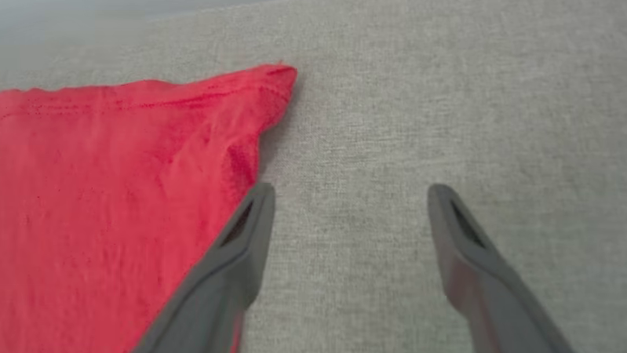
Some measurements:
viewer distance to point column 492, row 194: 14.9 cm
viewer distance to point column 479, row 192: 15.0 cm
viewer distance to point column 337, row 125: 17.9 cm
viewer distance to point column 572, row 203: 14.0 cm
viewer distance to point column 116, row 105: 22.4 cm
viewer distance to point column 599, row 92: 15.2 cm
